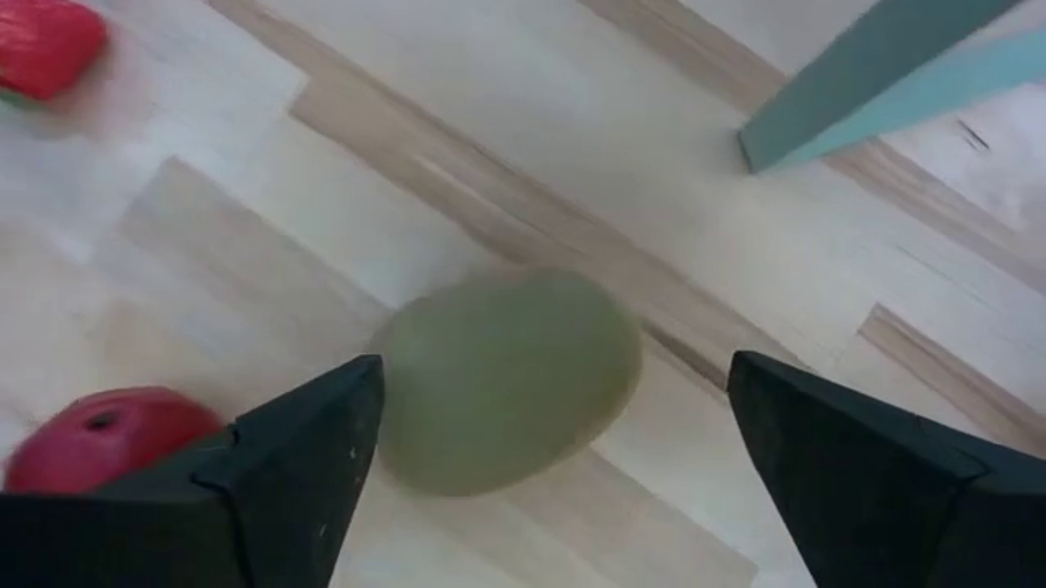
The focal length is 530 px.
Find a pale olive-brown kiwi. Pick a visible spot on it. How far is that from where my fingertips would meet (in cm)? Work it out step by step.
Where the fingertips would meet: at (571, 380), depth ≈ 10.9 cm
Pale olive-brown kiwi: at (510, 351), depth ≈ 12.8 cm
Ahead = object depth − fingertip depth = 12.8 − 10.9 = 1.9 cm
Right of the fingertips ≈ -1.3 cm
Down from the fingertips ≈ -0.4 cm
Distance = √(ahead² + right² + down²) = √(1.9² + (-1.3)² + (-0.4)²) = 2.3 cm
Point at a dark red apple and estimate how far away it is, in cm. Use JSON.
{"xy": [128, 425], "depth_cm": 12.2}
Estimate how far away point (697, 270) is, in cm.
16.2
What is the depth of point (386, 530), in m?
0.157
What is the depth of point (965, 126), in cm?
16.4
